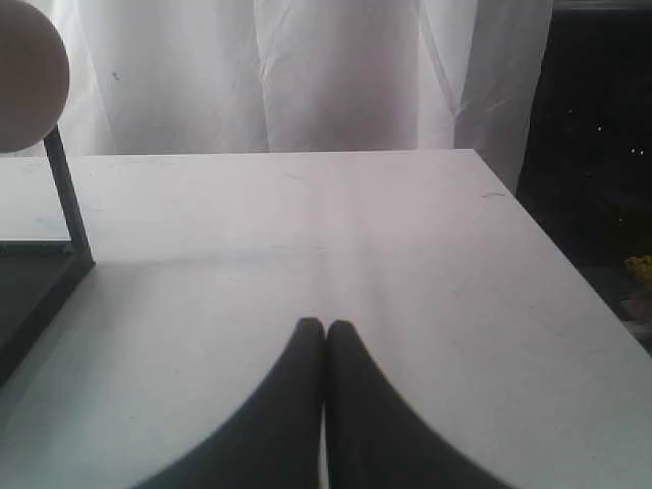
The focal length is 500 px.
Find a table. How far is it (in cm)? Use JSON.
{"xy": [356, 234], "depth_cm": 54.1}
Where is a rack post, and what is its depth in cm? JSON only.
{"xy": [70, 204], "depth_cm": 49.9}
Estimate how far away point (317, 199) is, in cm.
61.9
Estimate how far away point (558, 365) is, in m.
0.371
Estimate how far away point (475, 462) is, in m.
0.304
